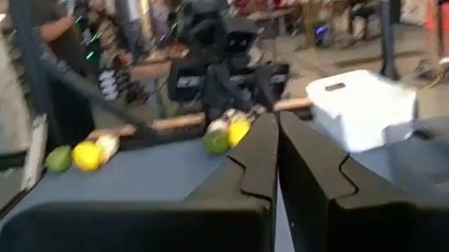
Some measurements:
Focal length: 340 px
If the image were mirrored left to right before planning, on which side, right or left, would the green lime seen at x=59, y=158 appear? Right.
Suppose the lens faces north horizontally: is the white basket seen at x=349, y=121 more to the east or west of the image centre? East.
To hide the green lime, which half of the photo should you cover, the right or left? Left.
Pulling the white basket seen at x=349, y=121 toward the side edge of the photo it's closest to: left or right? Right.
